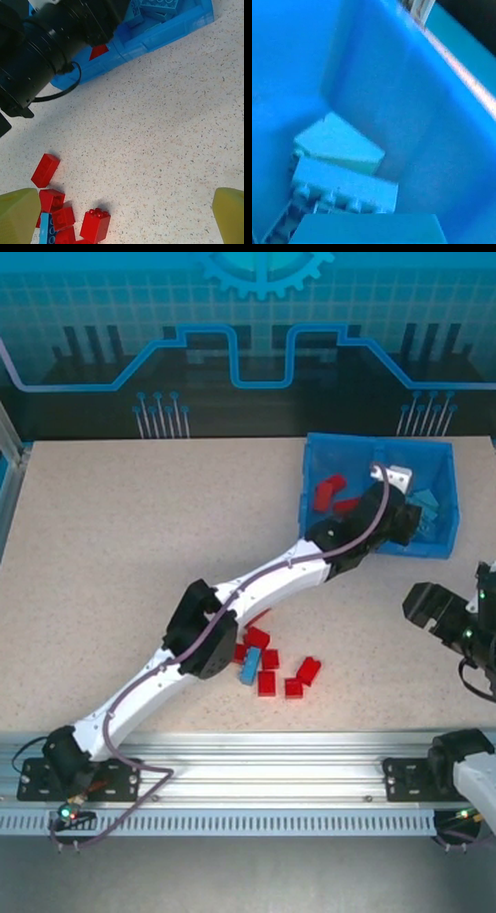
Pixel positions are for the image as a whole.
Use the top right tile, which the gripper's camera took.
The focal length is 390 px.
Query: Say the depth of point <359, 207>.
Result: It's roughly 22.2 centimeters from the lens.
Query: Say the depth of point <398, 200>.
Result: It's roughly 24.9 centimeters from the lens.
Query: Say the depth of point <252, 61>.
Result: It's roughly 25.3 centimeters from the lens.
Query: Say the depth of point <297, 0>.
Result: It's roughly 23.7 centimeters from the lens.
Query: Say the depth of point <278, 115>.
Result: It's roughly 29.0 centimeters from the lens.
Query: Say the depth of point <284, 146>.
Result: It's roughly 27.4 centimeters from the lens.
